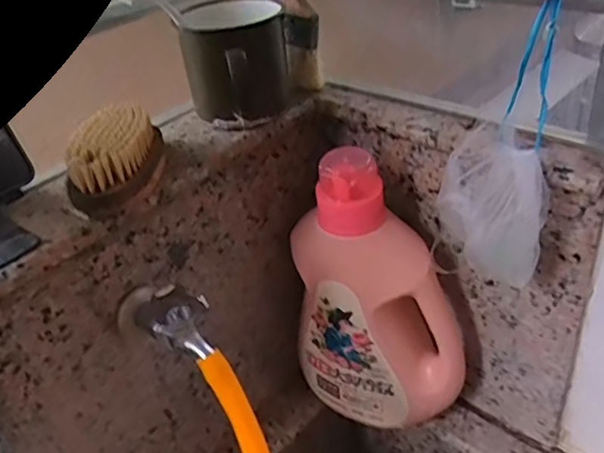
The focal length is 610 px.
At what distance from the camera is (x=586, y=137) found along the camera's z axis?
1.527ft

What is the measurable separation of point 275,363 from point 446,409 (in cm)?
19.5

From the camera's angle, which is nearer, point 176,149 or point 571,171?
point 571,171

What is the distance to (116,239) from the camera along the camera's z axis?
1.534 ft

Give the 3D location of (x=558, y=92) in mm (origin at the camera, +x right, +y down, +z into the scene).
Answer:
(198, -103, 469)

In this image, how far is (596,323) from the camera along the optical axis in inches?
21.02

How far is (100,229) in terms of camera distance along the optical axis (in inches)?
17.54

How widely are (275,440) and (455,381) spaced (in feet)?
0.68

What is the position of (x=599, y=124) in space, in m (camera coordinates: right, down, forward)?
(0.222, -0.076, 0.453)

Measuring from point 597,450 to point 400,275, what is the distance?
0.26 meters

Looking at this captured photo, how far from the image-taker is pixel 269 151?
56.6 cm

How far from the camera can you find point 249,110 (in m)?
0.52

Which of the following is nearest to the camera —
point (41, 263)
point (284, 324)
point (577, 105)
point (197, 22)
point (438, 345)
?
point (41, 263)

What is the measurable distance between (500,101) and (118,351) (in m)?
0.37

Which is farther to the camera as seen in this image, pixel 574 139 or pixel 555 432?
pixel 555 432

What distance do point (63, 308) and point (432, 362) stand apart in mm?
351

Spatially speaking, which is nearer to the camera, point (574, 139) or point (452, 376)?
point (574, 139)

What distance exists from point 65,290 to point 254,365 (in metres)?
0.26

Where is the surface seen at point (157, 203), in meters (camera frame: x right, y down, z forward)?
(-0.113, -0.018, 0.477)

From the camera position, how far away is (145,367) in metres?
0.53

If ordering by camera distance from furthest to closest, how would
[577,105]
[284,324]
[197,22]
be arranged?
[284,324] → [197,22] → [577,105]

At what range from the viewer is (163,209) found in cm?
49.4

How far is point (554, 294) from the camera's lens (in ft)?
1.70
